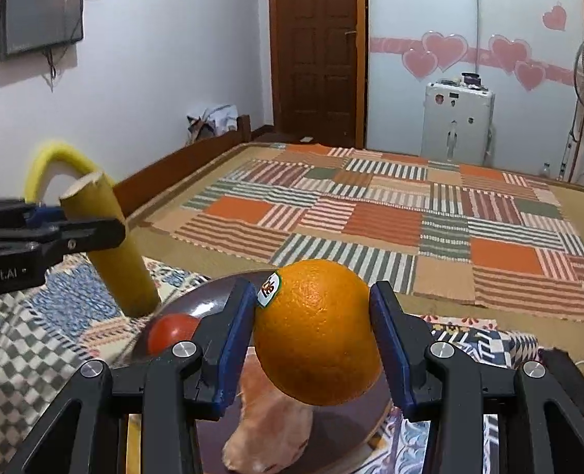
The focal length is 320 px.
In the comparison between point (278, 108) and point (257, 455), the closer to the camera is point (257, 455).
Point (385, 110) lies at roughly 1.88 meters from the camera.
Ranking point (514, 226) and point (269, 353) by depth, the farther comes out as point (514, 226).
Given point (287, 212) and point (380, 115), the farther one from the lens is point (380, 115).
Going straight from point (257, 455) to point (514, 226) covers 0.85 meters.
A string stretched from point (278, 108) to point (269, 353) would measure 2.93 meters.
